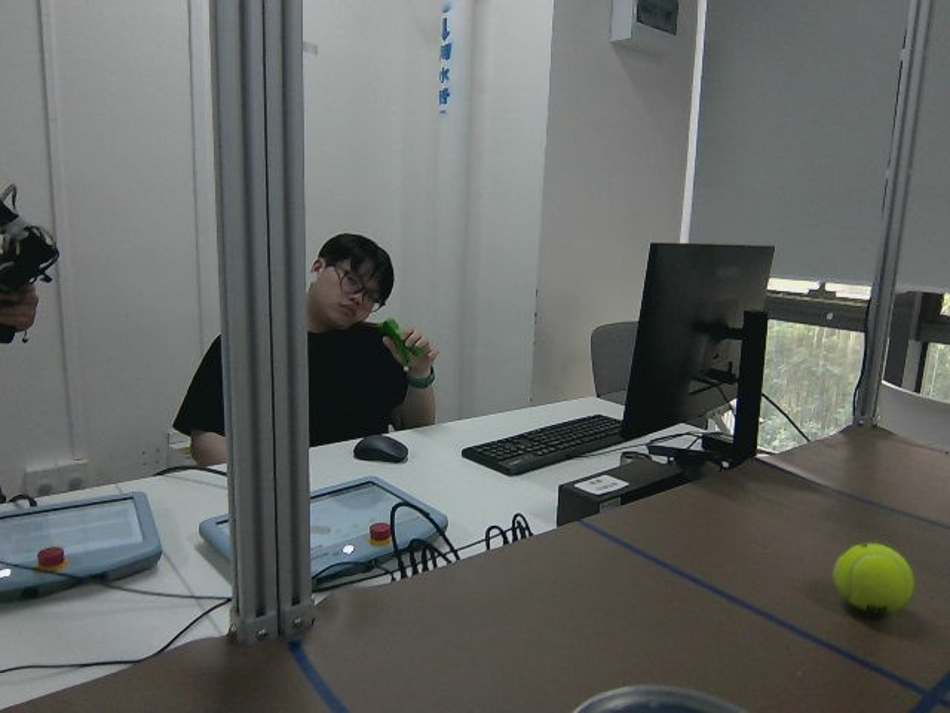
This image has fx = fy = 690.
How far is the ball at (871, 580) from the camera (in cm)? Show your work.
Physical span ≈ 6.7 cm
Opposite edges: (849, 603), (899, 554)
Span in pixels = sqrt((899 - 849)^2 + (603 - 554)^2) = 70 px
Distance = focal length * physical span / span in pixels = 690 * 6.7 / 70 = 66.0 cm
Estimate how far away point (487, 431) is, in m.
1.549
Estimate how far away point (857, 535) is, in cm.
85.8
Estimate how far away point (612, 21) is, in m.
2.461
